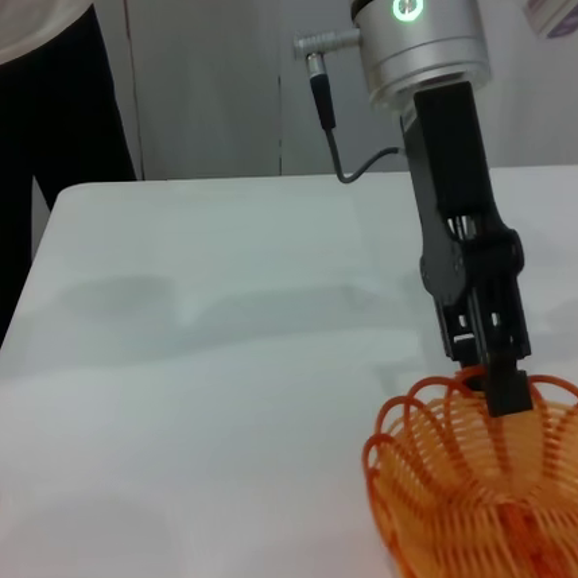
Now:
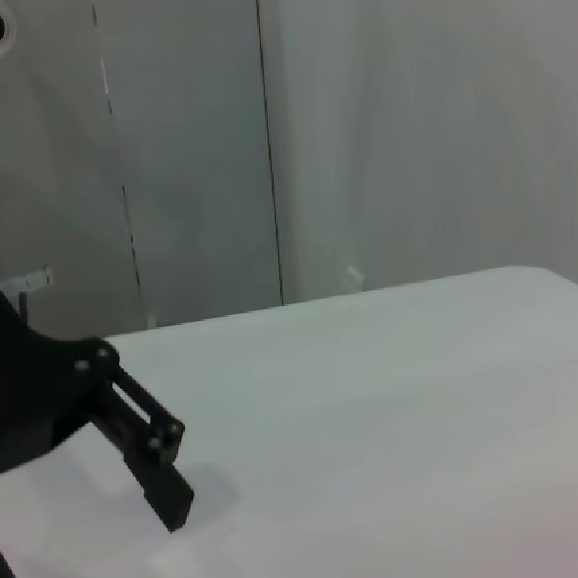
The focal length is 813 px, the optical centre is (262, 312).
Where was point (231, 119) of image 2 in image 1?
hidden
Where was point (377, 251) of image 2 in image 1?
[518, 151]
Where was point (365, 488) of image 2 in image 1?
hidden
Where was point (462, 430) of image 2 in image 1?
[574, 274]
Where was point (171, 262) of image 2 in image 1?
[313, 146]
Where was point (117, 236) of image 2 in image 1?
[267, 115]
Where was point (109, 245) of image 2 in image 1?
[258, 123]
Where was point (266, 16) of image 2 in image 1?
out of view
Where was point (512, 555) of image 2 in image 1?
out of view
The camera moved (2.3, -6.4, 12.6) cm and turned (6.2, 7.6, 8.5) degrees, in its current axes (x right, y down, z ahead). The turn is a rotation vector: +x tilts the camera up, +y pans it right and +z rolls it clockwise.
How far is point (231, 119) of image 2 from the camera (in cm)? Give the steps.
In image 1: hidden, so can't triangulate
Estimated depth: about 168.8 cm
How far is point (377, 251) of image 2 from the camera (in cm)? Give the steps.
In image 1: (518, 151)
Lens distortion: small
With the camera's turn undone = (518, 151) rotated by (-6.2, -7.6, -8.5) degrees = (382, 218)
Shift in y = 218 - 251 = -33 px
Pixels from centre = 218 - 312 = -94 px
Depth = (focal length * move down - pixels from centre * move ahead) / shift = (813 * (-6.4) - (-94) * 12.6) / (-33) = (-5203.2 - (-1184.4)) / (-33) = -4018.8 / (-33) = 121.8 cm
